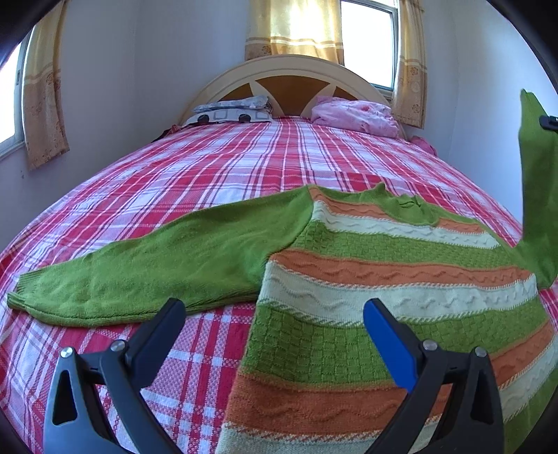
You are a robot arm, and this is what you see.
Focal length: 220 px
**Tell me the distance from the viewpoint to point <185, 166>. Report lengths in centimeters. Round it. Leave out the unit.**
44

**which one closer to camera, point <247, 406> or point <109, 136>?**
point <247, 406>

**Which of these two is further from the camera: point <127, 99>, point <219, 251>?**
point <127, 99>

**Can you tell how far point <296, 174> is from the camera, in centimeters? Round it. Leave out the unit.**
39

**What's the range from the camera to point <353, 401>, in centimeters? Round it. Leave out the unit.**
10

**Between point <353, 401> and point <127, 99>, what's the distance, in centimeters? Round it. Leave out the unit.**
216

